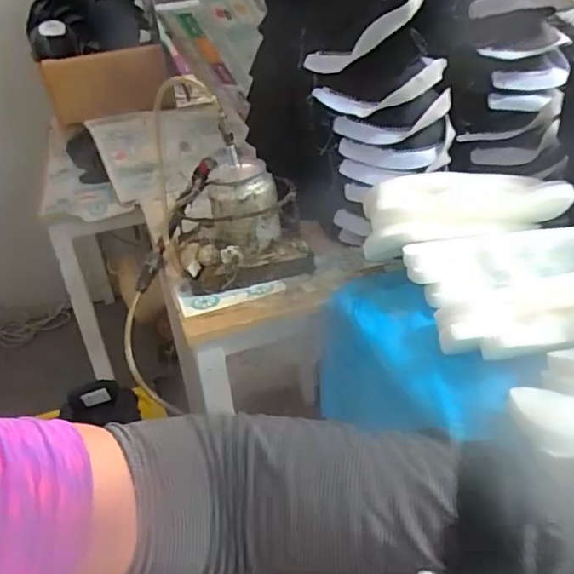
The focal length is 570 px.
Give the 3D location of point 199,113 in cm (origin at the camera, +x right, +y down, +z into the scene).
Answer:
(-23.3, -46.2, 151.7)

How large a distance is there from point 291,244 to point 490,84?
393 millimetres

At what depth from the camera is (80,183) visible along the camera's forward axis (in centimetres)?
142.3

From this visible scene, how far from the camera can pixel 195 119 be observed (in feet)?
4.793

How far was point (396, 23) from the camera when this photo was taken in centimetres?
71.4

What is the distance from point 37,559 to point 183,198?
0.703 meters

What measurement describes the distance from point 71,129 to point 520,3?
1.192m

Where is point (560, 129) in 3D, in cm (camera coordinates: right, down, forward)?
(41.0, -23.6, 85.1)

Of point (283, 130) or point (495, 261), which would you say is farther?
point (283, 130)

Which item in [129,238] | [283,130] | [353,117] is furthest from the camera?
[129,238]

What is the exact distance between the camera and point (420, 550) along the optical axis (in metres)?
0.310

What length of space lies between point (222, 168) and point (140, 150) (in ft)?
1.719

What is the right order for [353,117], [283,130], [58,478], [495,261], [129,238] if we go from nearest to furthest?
1. [58,478]
2. [495,261]
3. [353,117]
4. [283,130]
5. [129,238]

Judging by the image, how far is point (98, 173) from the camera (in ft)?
4.581

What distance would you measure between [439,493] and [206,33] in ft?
4.384

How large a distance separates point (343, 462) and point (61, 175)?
134.8 cm

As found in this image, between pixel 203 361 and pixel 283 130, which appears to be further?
pixel 283 130

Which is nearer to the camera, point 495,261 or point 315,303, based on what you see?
point 495,261

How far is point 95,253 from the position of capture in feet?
7.080

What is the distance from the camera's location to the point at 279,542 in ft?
1.079

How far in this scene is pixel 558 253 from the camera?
73.3 cm

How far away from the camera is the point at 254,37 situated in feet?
4.235

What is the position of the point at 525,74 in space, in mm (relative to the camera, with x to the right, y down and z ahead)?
(370, -330, 886)
